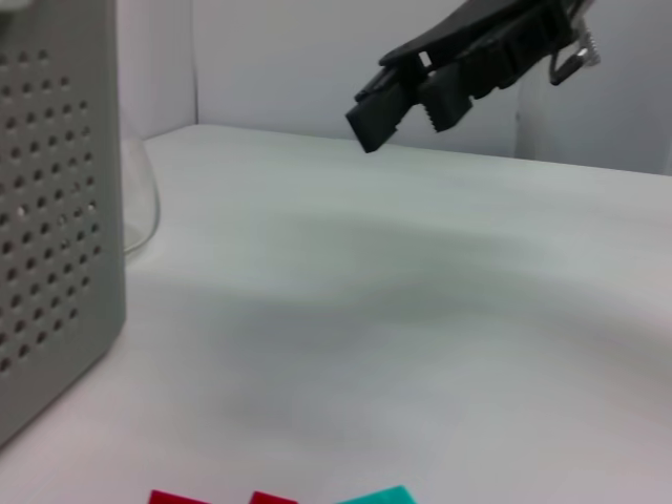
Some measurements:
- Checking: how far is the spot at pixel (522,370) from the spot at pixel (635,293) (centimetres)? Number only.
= 12.9
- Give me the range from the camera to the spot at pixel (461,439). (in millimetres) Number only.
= 260
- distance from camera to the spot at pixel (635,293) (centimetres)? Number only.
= 39.1
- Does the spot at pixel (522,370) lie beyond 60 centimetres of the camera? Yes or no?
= No.
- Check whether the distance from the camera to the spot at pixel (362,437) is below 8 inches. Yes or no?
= No.
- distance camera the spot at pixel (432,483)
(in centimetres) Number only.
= 23.7
